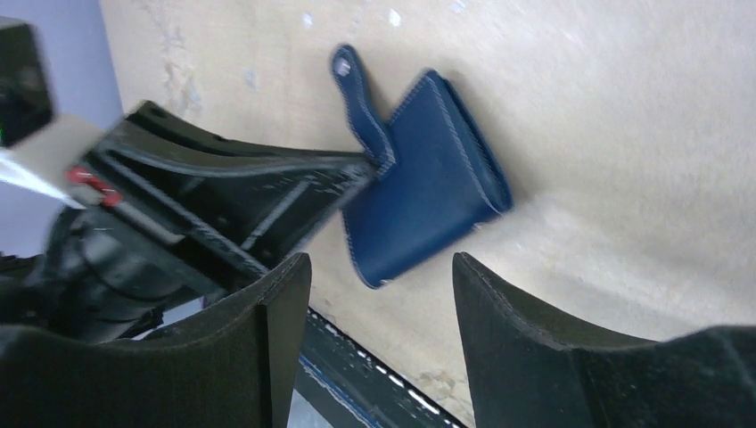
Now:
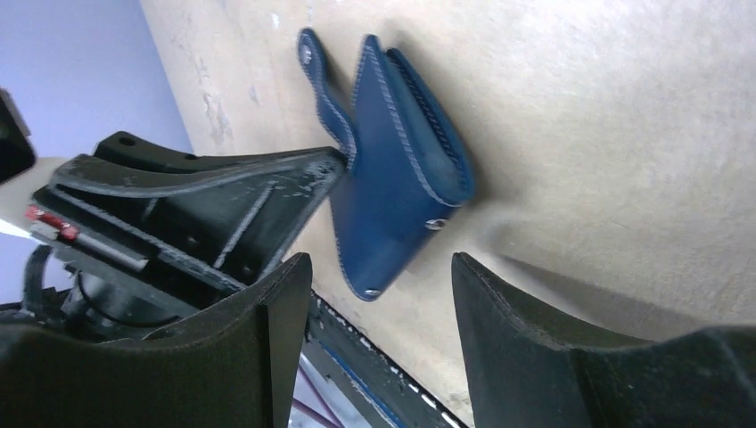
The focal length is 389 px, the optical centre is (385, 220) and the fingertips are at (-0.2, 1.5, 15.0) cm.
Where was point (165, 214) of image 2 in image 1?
[201, 192]
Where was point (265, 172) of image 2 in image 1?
[307, 167]
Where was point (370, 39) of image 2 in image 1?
[432, 73]
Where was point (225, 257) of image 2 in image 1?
[255, 240]
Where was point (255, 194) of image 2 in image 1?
[291, 186]
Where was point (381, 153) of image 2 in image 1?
[424, 165]
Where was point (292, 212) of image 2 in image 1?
[320, 206]
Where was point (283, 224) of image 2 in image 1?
[310, 215]
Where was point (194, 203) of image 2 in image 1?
[231, 186]
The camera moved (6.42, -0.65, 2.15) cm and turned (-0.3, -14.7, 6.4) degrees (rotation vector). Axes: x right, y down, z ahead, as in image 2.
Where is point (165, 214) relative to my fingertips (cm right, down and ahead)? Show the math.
Match in image 1: (201, 192)
Lens distortion: small
With the camera's turn undone = (201, 192) rotated by (0.3, 14.7, -6.4) degrees = (310, 206)
Disparity in x = 310 - 165 = 145 px
Pixels from centre = 310 - 385 = -75 px
Depth = (focal length · move right - pixels from centre · move ahead) / disparity = (389 · 6.42 - (-75) · 2.15) / 145 = (2497.38 - (-161.25)) / 145 = 2658.63 / 145 = 18.3 cm
Right of the camera ≈ -10.5 cm
Down from the camera ≈ -0.3 cm
Offset = (right, down, depth) - fingertips = (-10.5, -0.3, 18.3) - (-0.2, 1.5, 15.0) = (-10.3, -1.8, 3.3) cm
Between the fingers? no
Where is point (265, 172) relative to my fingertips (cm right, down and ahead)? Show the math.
Match in image 1: (307, 167)
Lens distortion: small
With the camera's turn undone = (307, 167) rotated by (0.3, 14.7, -6.4) degrees = (402, 169)
Disparity in x = 402 - 265 = 137 px
Pixels from centre = 402 - 385 = 17 px
Depth = (focal length · move right - pixels from centre · move ahead) / disparity = (389 · 6.42 - 17 · 2.15) / 137 = (2497.38 - 36.55) / 137 = 2460.83 / 137 = 18.0 cm
Right of the camera = (x - centre x) · depth / focal length = (265 - 385) · 18.0 / 389 = -5.6 cm
Down from the camera = (y - centre y) · depth / focal length = (172 - 220) · 18.0 / 389 = -2.2 cm
Offset = (right, down, depth) - fingertips = (-5.6, -2.2, 18.0) - (-0.2, 1.5, 15.0) = (-5.4, -3.7, 3.0) cm
Between the fingers? no
